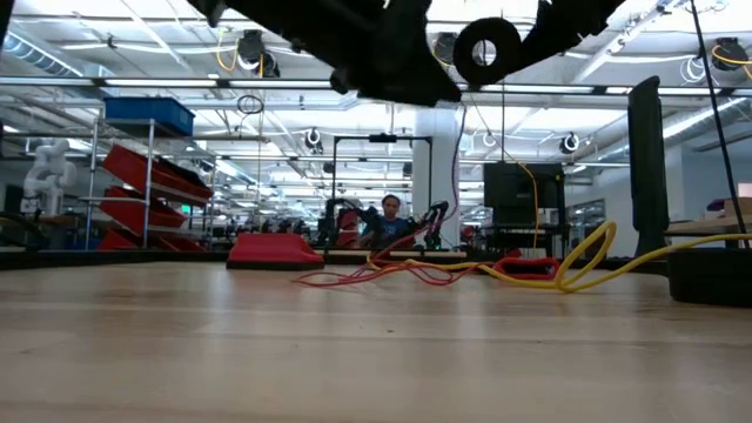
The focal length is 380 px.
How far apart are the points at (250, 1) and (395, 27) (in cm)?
12.0
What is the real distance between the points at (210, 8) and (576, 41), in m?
0.322
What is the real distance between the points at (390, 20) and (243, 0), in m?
0.122
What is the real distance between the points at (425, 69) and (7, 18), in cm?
42.9
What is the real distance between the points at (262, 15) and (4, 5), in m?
0.304
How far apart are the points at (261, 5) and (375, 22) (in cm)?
9.5
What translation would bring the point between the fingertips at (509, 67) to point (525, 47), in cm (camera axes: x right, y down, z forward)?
0.8, -1.1, -2.6
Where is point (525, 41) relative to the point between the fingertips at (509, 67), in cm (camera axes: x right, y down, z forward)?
0.7, -1.6, -2.9
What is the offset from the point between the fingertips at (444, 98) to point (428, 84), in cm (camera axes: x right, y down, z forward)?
-2.2, 0.2, -4.6
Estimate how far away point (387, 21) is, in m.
0.247
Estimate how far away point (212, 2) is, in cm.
28.0
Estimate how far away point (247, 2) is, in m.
0.289
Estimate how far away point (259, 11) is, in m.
0.293
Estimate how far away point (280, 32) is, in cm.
32.0
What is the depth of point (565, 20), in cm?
31.3
